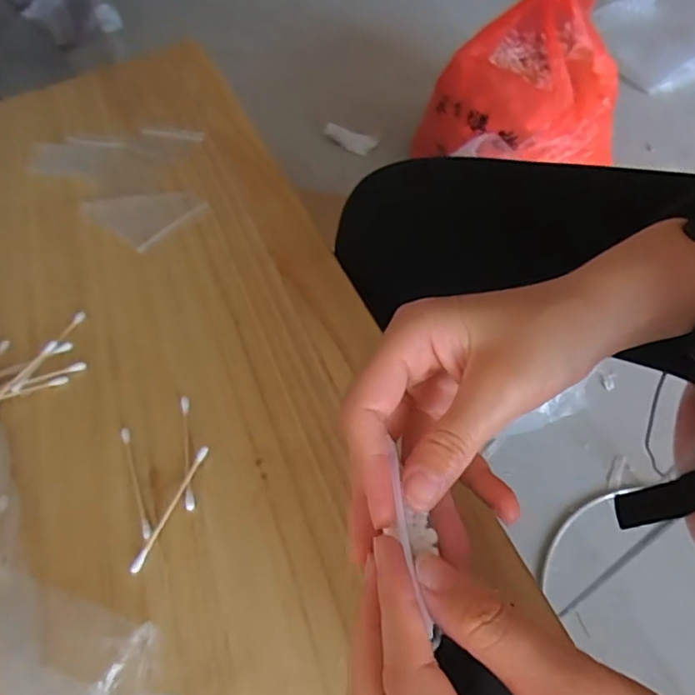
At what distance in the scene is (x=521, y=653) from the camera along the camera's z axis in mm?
158

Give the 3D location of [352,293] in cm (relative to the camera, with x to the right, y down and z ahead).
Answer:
(0.4, -3.6, 36.6)

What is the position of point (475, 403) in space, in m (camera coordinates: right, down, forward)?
(0.048, 0.021, 0.204)

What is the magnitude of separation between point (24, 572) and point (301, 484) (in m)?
0.144

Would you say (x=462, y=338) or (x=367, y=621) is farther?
(x=462, y=338)

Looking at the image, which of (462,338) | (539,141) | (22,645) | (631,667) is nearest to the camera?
(462,338)

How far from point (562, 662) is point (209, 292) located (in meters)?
0.308

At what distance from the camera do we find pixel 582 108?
3.188ft

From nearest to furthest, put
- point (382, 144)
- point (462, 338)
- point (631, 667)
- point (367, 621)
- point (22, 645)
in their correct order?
point (367, 621), point (462, 338), point (22, 645), point (631, 667), point (382, 144)

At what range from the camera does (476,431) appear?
0.671 ft

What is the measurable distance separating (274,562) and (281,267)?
0.203 metres

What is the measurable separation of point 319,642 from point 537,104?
972 millimetres

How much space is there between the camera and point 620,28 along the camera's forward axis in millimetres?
1549

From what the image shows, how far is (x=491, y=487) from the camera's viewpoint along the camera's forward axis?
0.223 m

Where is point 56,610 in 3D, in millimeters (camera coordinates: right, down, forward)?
(-139, 126, 261)

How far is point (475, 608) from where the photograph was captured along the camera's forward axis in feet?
0.556

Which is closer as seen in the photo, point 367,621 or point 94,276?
point 367,621

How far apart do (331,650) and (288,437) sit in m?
0.111

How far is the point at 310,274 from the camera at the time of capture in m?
0.380

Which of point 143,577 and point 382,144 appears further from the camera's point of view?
point 382,144

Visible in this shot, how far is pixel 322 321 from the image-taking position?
356 millimetres

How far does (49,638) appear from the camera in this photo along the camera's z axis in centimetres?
25.1

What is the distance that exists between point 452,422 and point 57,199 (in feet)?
1.359
